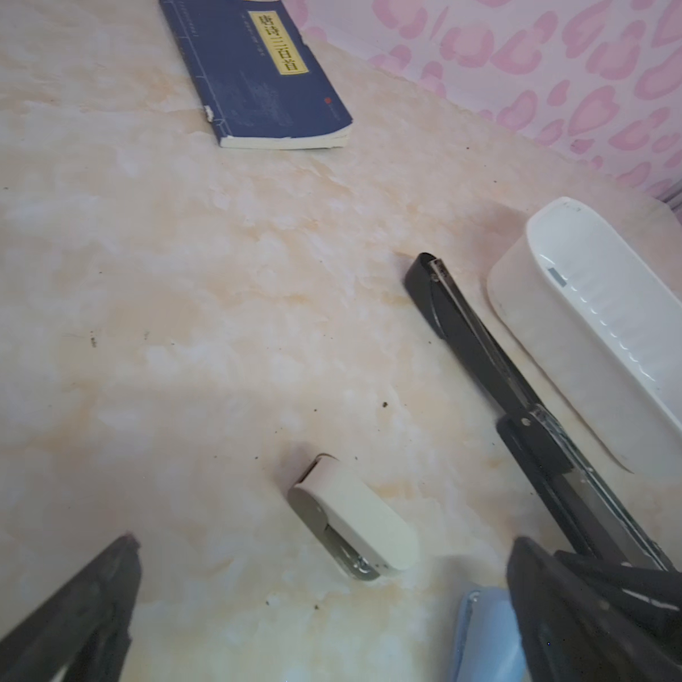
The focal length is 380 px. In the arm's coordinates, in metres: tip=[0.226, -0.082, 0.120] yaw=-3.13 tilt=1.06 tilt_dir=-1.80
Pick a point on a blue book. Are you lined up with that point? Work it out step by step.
Blue book: at (267, 95)
Where the gripper would land if it went straight down: (221, 575)
Error right in the image ~ -0.008 m, ignoring height (the point only appears right of the landing spot because of the viewpoint)
Error up in the image ~ 0.356 m
Image right, in the arm's axes = (cos(yaw), sin(yaw)) = (cos(-3.13), sin(-3.13)) = (-1.000, -0.012)
Image up, in the arm's axes = (-sin(yaw), cos(yaw)) = (0.012, -1.000)
Move = error right * image right + error up * image up = -0.008 * (-1.000, -0.012) + 0.356 * (0.012, -1.000) = (0.012, -0.356) m
Goal = tip + move = (0.226, -0.082) + (0.012, -0.356) = (0.238, -0.438) m
Distance to move = sqrt(0.012**2 + (-0.356)**2) = 0.356 m
Lined up (within 0.02 m)? 0.356 >= 0.02, so no
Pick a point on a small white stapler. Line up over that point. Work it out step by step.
Small white stapler: at (366, 536)
Where the gripper would land if it went straight down: (221, 575)
Error right in the image ~ 0.058 m
Error up in the image ~ 0.014 m
Image right, in the arm's axes = (cos(yaw), sin(yaw)) = (cos(-3.13), sin(-3.13)) = (-1.000, -0.012)
Image up, in the arm's axes = (-sin(yaw), cos(yaw)) = (0.012, -1.000)
Move = error right * image right + error up * image up = 0.058 * (-1.000, -0.012) + 0.014 * (0.012, -1.000) = (-0.058, -0.015) m
Goal = tip + move = (0.226, -0.082) + (-0.058, -0.015) = (0.168, -0.097) m
Distance to move = sqrt((-0.058)**2 + (-0.015)**2) = 0.060 m
Already lined up (within 0.02 m)? 0.060 >= 0.02, so no
